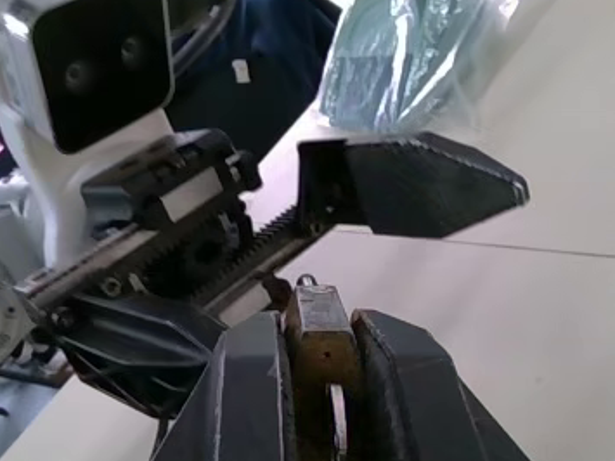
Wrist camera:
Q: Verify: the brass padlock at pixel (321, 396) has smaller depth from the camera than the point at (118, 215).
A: Yes.
